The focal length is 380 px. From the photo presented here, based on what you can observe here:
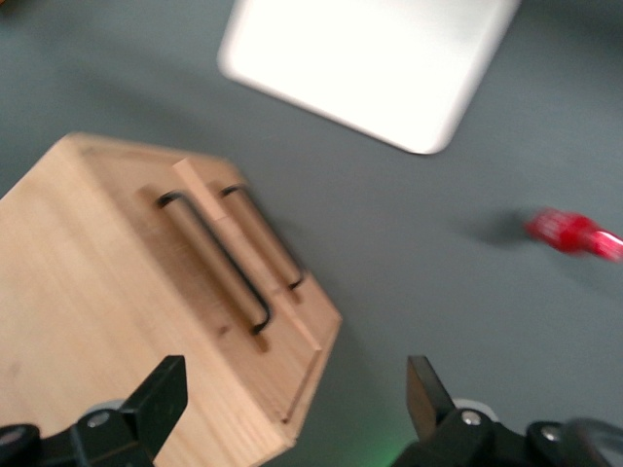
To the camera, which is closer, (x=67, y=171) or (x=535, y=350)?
(x=67, y=171)

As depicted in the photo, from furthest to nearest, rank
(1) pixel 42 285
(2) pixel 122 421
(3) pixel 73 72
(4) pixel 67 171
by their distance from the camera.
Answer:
(3) pixel 73 72
(1) pixel 42 285
(4) pixel 67 171
(2) pixel 122 421

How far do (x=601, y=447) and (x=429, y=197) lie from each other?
521mm

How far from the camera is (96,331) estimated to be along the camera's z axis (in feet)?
1.067

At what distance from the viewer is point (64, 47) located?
2.202ft

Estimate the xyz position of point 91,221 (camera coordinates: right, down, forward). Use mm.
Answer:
(-188, -11, 312)

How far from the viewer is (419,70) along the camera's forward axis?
1.832 feet

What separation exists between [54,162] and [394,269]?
1.555 feet

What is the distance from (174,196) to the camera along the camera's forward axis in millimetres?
372

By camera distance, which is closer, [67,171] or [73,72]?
[67,171]

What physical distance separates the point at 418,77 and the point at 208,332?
1.545 ft

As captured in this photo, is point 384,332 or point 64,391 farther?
point 384,332

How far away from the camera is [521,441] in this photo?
0.094 metres

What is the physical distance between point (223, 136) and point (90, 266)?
0.376 m

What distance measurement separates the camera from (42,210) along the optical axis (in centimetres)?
32.2

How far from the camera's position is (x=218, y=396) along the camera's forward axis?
308 millimetres

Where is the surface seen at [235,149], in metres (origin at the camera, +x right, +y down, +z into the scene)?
(-0.137, -0.144, 0.637)

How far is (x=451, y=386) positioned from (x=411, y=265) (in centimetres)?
21.7

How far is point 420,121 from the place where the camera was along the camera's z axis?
0.569 meters

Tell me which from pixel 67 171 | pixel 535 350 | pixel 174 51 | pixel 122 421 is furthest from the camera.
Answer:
pixel 174 51

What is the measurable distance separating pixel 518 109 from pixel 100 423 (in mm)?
611

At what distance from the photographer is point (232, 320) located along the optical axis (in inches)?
13.73

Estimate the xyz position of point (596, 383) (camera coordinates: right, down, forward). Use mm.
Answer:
(434, 232, 575)
